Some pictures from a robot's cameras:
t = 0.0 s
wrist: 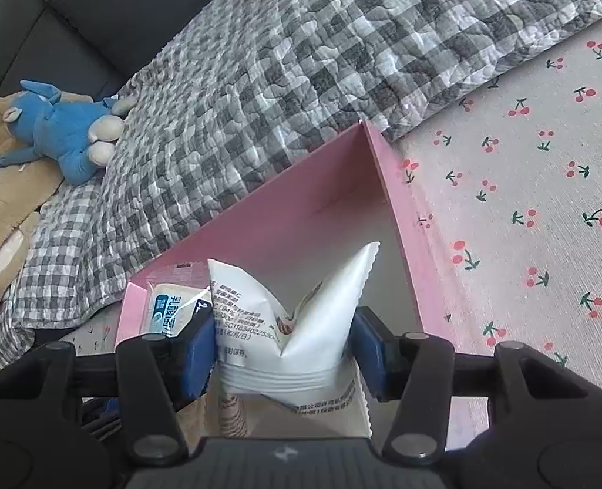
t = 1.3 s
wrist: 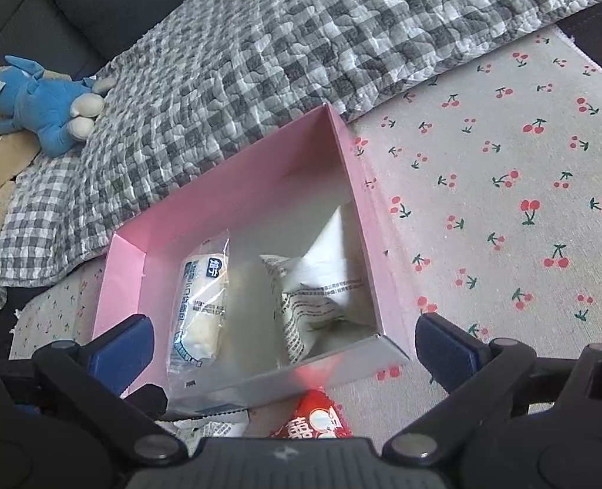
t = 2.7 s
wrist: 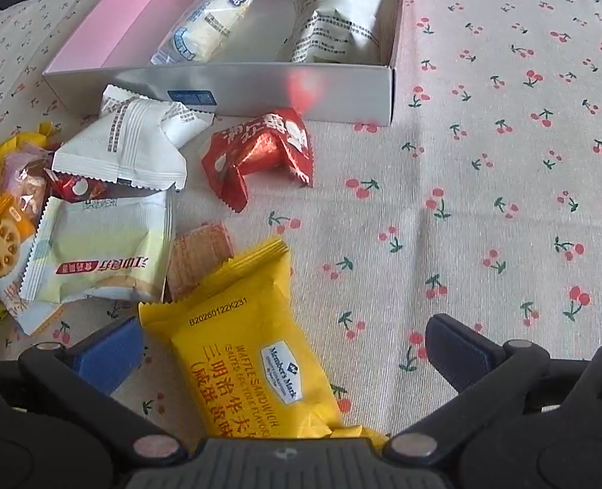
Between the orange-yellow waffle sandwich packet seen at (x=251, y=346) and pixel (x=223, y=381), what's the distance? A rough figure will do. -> roughly 17 millimetres
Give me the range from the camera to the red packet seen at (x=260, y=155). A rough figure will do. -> roughly 221 millimetres
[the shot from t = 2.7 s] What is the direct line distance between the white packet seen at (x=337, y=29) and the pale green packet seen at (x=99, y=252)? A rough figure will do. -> roughly 183 millimetres
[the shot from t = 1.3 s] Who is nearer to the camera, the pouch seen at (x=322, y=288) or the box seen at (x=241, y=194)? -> the pouch
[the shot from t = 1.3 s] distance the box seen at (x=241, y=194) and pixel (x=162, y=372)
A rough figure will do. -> roughly 169 millimetres
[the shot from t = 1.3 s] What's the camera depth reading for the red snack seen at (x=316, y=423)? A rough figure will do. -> roughly 221 millimetres
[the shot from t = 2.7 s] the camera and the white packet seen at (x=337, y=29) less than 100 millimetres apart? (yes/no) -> no
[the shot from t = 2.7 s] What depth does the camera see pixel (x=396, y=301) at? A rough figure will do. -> roughly 202 millimetres
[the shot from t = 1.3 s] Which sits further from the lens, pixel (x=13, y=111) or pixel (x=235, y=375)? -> pixel (x=13, y=111)
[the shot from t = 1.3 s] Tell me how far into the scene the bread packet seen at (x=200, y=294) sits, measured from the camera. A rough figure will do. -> roughly 324 millimetres
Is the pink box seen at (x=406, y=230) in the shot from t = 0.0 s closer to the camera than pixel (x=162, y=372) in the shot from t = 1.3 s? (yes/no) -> yes
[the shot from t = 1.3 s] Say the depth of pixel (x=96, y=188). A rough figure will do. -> roughly 492 millimetres
